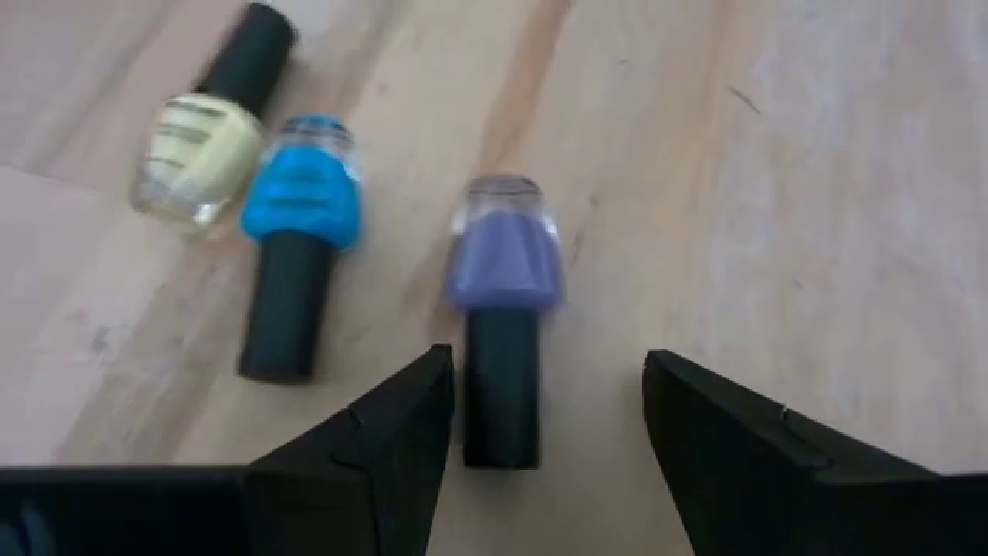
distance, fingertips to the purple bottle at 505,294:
2.0cm
